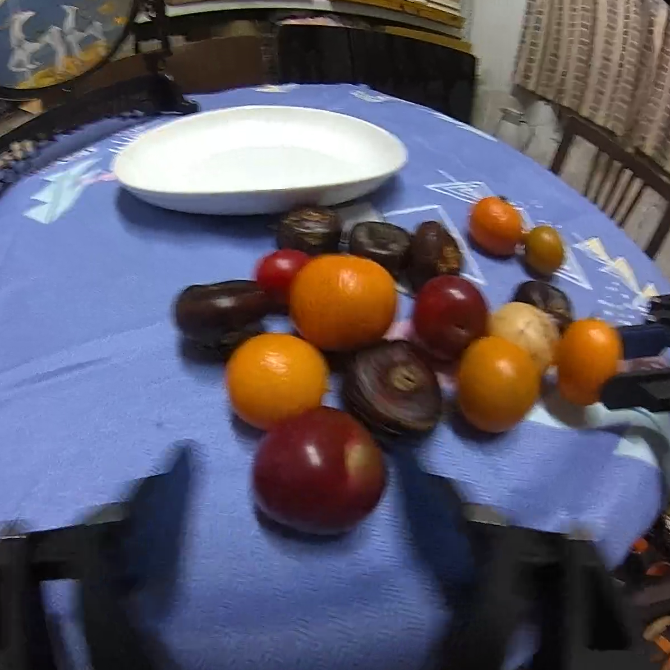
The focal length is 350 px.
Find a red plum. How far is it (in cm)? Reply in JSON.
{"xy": [318, 470], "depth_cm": 8.5}
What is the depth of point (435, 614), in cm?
8.5
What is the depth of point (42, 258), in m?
0.207
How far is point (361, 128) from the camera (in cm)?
29.7
